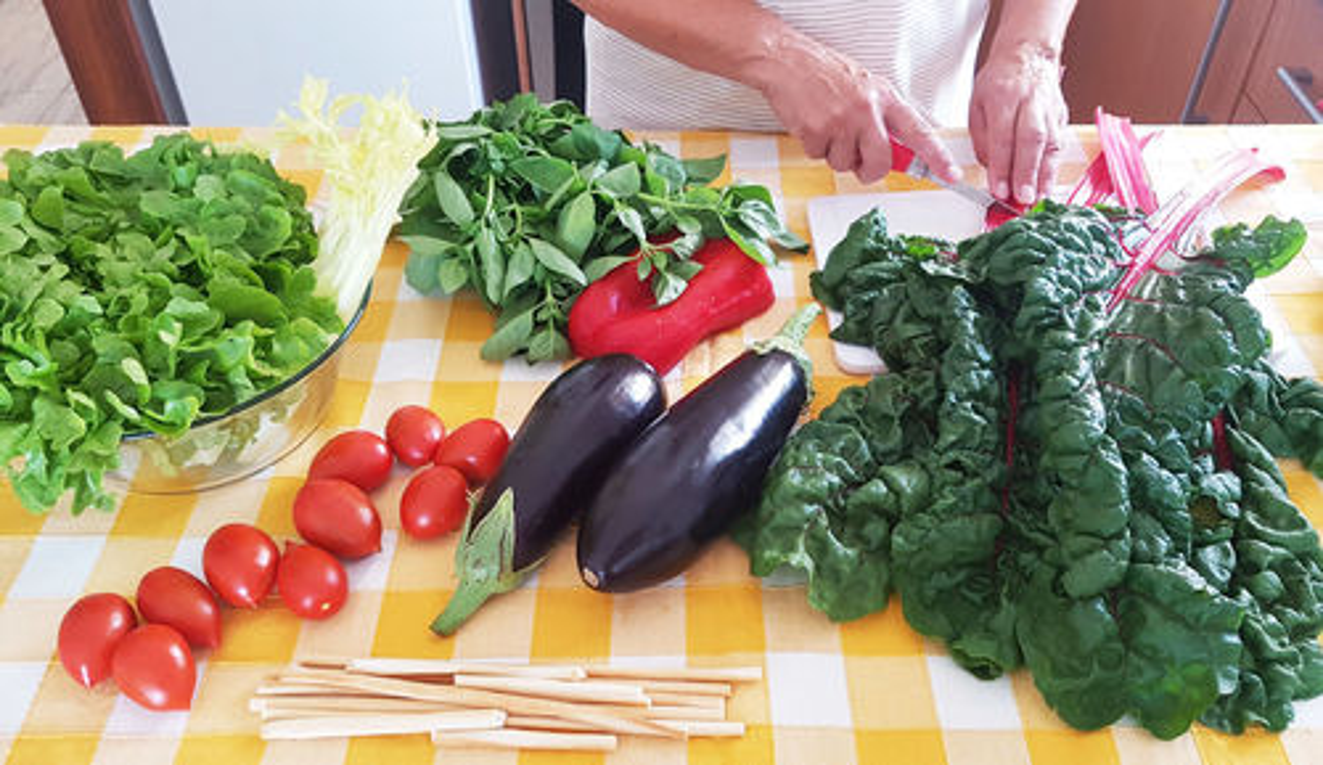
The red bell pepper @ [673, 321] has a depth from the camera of 115 cm.
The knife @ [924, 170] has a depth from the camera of 126 cm.
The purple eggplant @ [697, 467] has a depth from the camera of 100 cm.
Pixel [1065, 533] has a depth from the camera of 95 cm.
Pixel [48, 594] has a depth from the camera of 101 cm.
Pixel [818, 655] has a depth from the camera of 98 cm.
